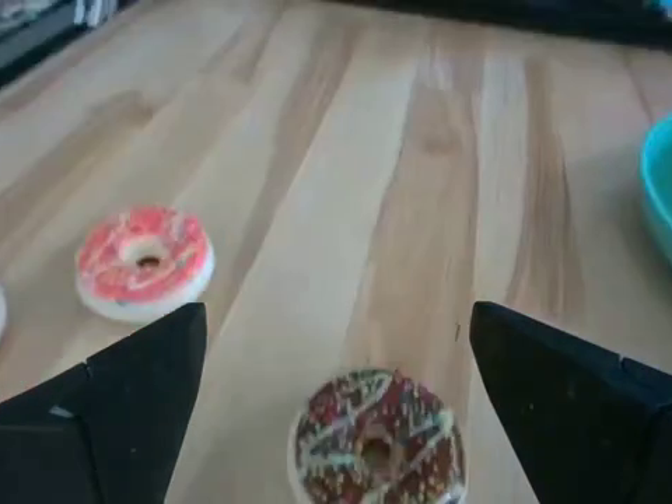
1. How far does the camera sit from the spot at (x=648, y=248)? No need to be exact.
Approximately 207 mm
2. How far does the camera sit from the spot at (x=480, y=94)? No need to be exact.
Approximately 290 mm
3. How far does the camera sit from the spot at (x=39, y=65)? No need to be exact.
Approximately 276 mm
